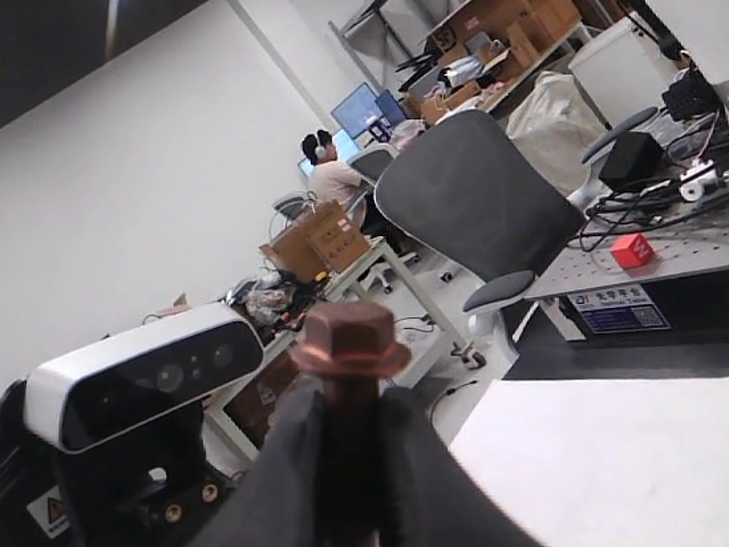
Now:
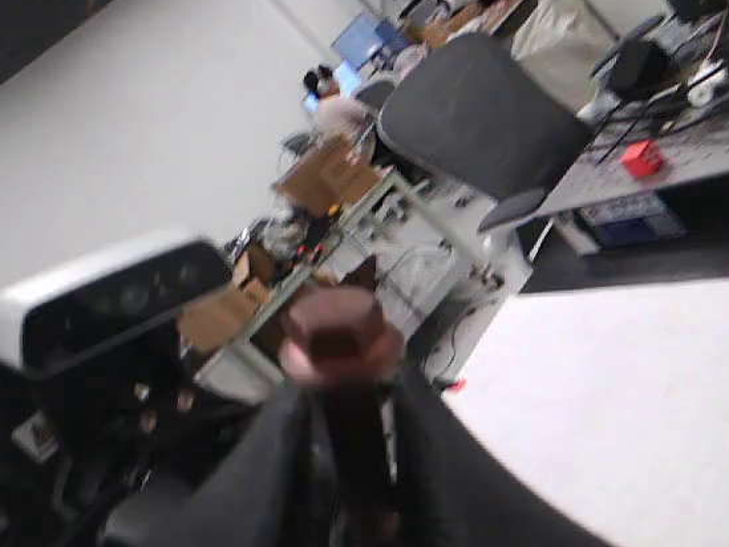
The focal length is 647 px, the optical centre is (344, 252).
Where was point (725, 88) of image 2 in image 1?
[715, 186]
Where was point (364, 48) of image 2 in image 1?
[363, 117]
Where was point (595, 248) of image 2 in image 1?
[580, 336]
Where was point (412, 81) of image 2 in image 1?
[409, 153]
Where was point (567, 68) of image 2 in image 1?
[559, 152]
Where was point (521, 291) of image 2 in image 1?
[506, 376]
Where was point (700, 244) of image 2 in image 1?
[687, 340]
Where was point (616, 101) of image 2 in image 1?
[608, 190]
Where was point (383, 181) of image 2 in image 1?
[372, 250]
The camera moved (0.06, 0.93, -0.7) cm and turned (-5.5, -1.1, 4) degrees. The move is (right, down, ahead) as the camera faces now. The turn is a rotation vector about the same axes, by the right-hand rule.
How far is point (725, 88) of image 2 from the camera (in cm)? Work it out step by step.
Match in image 1: (715, 186)
Lens distortion: small
Without the rotation = (715, 186) rotated by (5.5, 1.1, -4) degrees = (730, 94)
Parallax in y = 94 − 88 = 6 px, too small to triangulate
Depth by eye ≈ 74.1 cm
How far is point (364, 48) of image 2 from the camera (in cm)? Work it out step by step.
Match in image 1: (363, 117)
Lens distortion: small
Without the rotation = (363, 117) rotated by (5.5, 1.1, -4) degrees = (364, 49)
Parallax in y = 49 − 48 = 1 px, too small to triangulate
Depth by eye ≈ 362.5 cm
